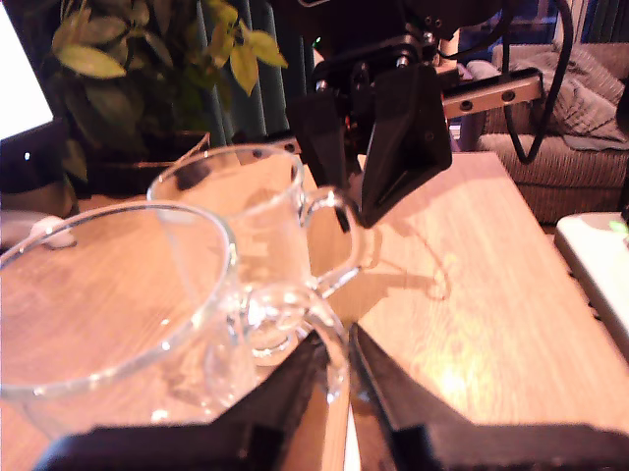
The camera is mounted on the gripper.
For pixel [610, 130] versus pixel [366, 19], closer to the camera is pixel [366, 19].
The range from the camera to pixel [285, 408] is 3 inches.
The 3D distance between pixel [67, 48] and pixel [367, 34] comes to 12 inches.
